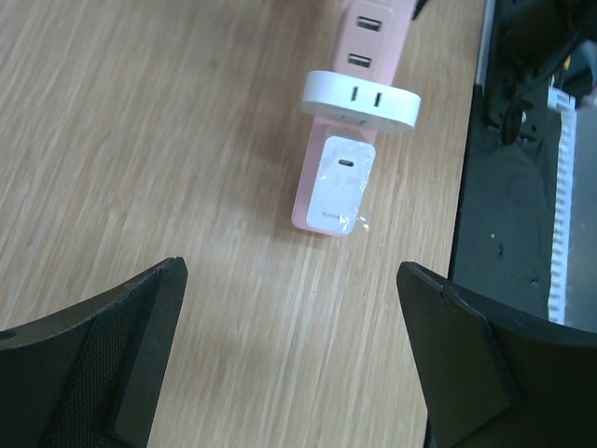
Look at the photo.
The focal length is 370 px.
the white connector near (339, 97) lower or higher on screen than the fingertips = higher
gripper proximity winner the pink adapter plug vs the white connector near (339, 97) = the white connector
